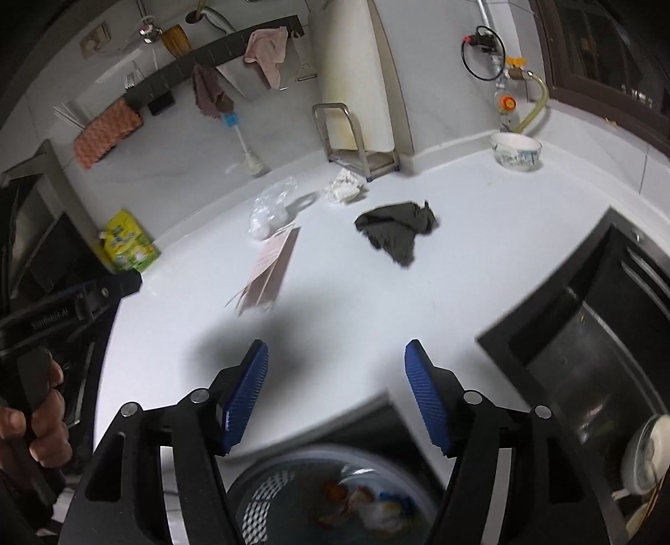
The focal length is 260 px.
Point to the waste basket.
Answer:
[335, 494]

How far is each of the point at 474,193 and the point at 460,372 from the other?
1.017 ft

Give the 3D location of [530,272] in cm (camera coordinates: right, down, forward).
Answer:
(22.7, -1.5, 23.9)

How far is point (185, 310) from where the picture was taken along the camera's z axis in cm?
37.0

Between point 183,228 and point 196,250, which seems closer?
point 196,250

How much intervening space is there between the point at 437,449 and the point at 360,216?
0.287 m

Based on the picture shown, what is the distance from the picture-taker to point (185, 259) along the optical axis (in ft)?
1.627

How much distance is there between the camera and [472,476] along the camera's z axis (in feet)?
0.142

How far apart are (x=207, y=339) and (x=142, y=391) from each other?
0.144 m

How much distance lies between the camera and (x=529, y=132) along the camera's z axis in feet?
1.288

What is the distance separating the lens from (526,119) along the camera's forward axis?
35.4cm

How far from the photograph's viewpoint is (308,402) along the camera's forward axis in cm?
22.0

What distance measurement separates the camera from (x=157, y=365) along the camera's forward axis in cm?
30.4

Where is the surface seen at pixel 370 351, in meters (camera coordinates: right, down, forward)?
(0.032, 0.064, 0.240)

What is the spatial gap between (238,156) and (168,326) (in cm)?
42.9

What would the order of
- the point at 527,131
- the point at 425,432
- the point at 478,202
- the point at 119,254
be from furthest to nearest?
the point at 119,254 > the point at 527,131 > the point at 478,202 > the point at 425,432

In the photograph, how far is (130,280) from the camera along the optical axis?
0.135 metres

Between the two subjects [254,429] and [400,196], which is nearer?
[254,429]
